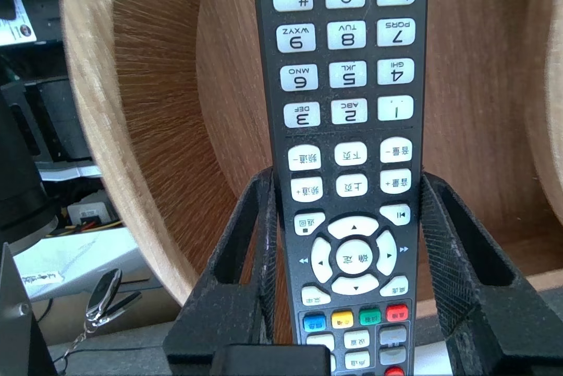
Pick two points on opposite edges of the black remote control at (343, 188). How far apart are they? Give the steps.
Real size ≈ 4.6 cm
Opposite edges: (277, 188), (419, 188)
Size in the image = 419 - 277 = 142 px
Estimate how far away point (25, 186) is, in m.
0.323
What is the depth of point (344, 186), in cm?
10.8
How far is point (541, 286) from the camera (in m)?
0.227
